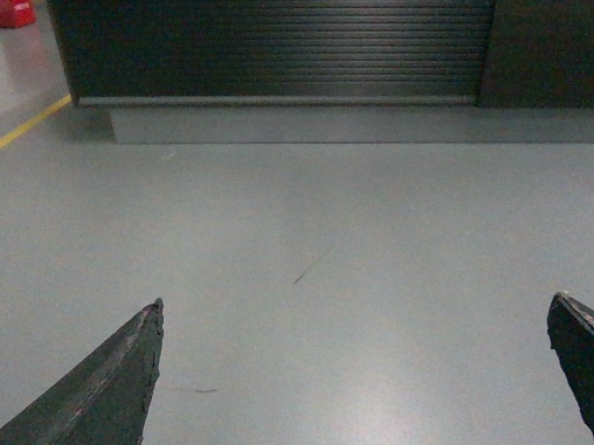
Operator: Where along the depth axis is the point at (275, 6), counting from the camera (metres)? Return JSON.
Robot: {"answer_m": 1.35}
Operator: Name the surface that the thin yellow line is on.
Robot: The grey floor
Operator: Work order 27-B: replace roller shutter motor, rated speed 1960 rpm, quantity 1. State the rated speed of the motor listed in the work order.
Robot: 1960 rpm
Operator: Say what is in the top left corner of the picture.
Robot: It is a small red object, only partly in view.
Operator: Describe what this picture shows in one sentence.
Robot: A smooth grey floor with a few dark marks stretches toward a dark, partly ribbed panel, with two dark gripper fingers at the lower corners.
Operator: Please tell me the depth of the spot at (287, 54) as seen from the camera. In metres, please. Return JSON.
Robot: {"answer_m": 1.42}
